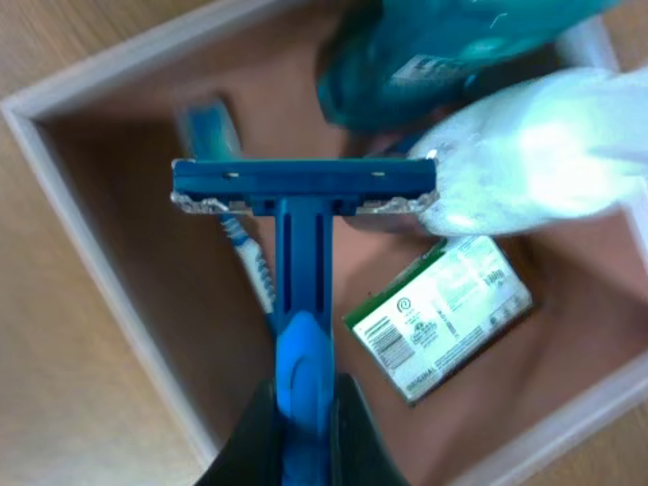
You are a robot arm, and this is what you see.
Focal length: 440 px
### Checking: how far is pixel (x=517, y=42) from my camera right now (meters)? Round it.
Somewhere near 0.13 meters.

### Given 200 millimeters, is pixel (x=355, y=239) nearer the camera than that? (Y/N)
N.

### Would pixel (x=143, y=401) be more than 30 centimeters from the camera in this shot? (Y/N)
N.

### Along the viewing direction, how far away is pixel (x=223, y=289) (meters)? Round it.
About 0.23 meters from the camera.

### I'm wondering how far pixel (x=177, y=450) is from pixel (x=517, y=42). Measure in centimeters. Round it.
The distance is about 23 centimeters.

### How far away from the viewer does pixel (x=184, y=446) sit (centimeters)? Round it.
23 centimeters, roughly.

